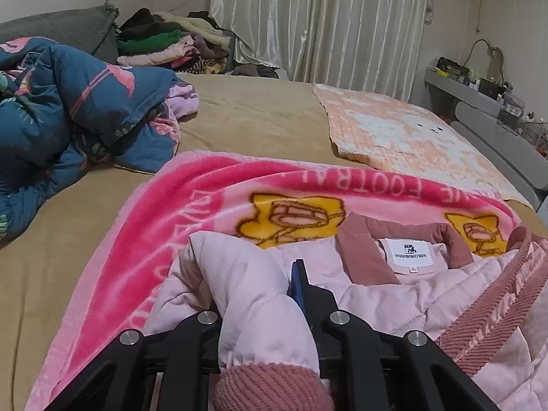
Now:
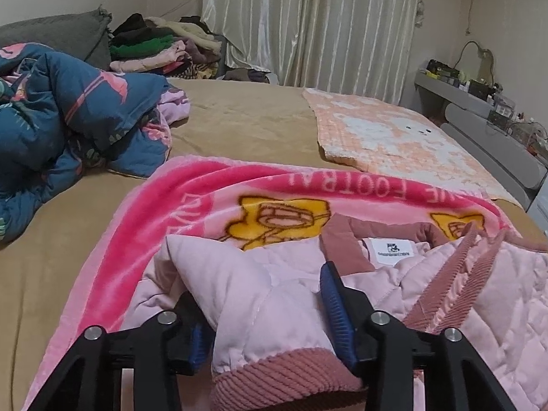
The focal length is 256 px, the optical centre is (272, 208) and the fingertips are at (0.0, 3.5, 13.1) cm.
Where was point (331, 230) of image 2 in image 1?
[347, 231]
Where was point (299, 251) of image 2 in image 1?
[314, 252]
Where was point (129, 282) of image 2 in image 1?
[135, 283]
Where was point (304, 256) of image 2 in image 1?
[319, 258]
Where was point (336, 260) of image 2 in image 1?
[353, 262]
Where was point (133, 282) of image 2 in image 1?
[139, 282]
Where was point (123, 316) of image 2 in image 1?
[136, 317]
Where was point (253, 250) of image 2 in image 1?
[267, 250]
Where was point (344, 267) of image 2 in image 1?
[360, 270]
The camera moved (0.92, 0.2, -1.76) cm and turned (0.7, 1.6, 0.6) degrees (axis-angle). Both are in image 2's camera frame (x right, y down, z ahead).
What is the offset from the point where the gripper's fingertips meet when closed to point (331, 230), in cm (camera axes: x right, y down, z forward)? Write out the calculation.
In image 1: (347, 231)
Lens distortion: small
Corrected for the turn = (347, 231) rotated by (-0.7, -1.6, -0.6) degrees = (340, 233)
Parallax in x = 340 - 331 = 9 px, too small to triangulate
Estimated depth: about 36.1 cm
Right of the camera: about 8.5 cm
Down from the camera: about 3.2 cm
Offset = (right, down, depth) - fingertips = (8.5, 3.2, 36.1) - (0.0, 3.5, 13.1) = (8.5, -0.3, 23.0) cm
Between the fingers? no
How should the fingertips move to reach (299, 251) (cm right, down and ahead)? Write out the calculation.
In image 1: (314, 252)
Lens distortion: small
Corrected for the turn = (314, 252) rotated by (-0.7, -1.6, -0.6) degrees = (307, 255)
Parallax in x = 307 - 299 = 8 px, too small to triangulate
Estimated depth: about 34.0 cm
Right of the camera: about 3.6 cm
Down from the camera: about 5.9 cm
Offset = (right, down, depth) - fingertips = (3.6, 5.9, 34.0) - (0.0, 3.5, 13.1) = (3.6, 2.4, 20.9) cm
Between the fingers? no
